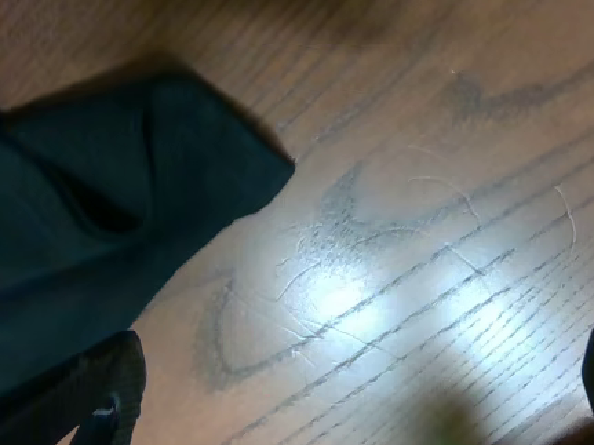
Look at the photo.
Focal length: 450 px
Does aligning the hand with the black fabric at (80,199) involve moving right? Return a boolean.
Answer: false
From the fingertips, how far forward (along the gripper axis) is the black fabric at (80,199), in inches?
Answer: 4
